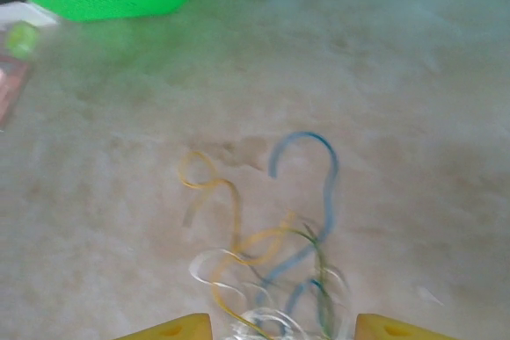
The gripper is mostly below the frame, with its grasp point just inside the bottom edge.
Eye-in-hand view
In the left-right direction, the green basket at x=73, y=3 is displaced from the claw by 0.209 m to the left.
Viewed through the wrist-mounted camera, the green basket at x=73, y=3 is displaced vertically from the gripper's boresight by 0.102 m up.
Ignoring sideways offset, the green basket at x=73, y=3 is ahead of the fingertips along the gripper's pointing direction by 0.329 m.
